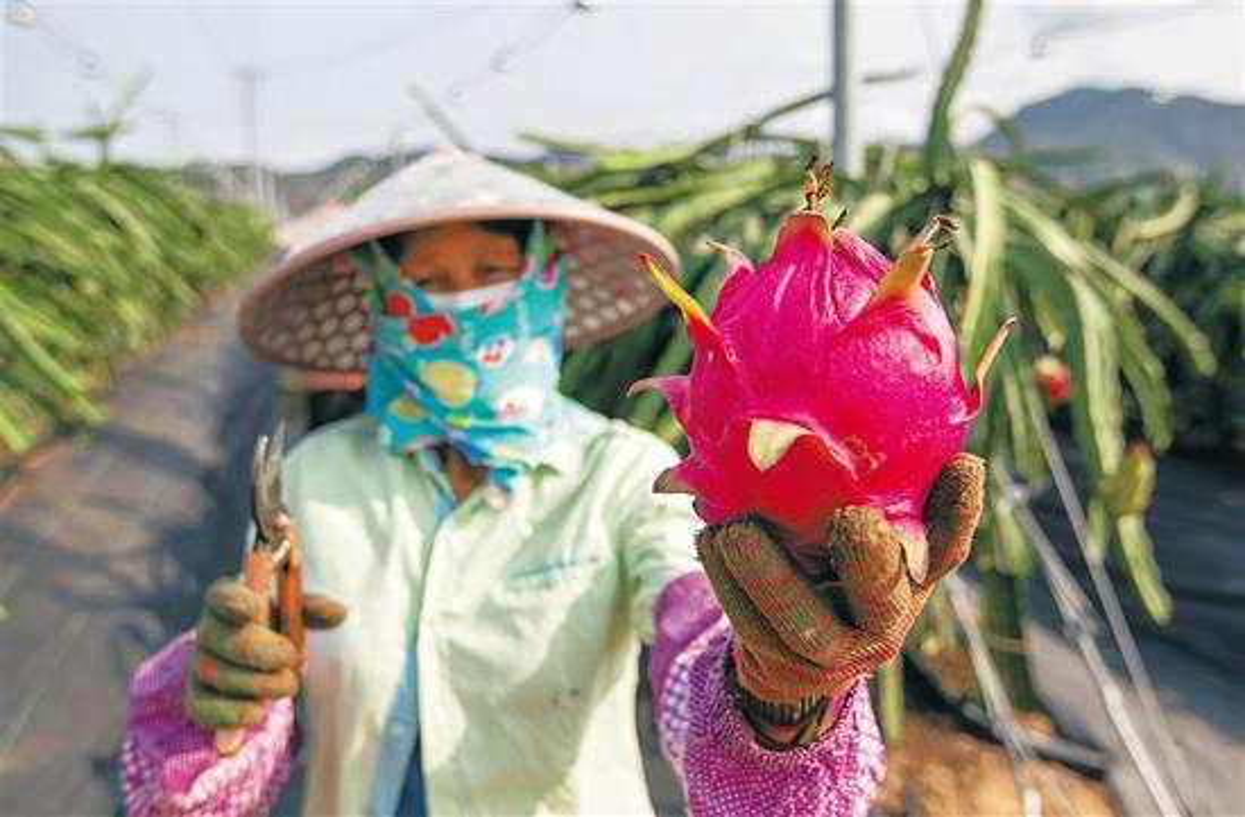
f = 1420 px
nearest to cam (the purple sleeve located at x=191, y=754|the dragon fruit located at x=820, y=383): dragon fruit
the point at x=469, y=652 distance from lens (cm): 96.8
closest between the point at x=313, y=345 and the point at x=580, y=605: point at x=580, y=605
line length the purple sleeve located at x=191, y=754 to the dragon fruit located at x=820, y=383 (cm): 51.3
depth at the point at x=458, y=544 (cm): 99.8
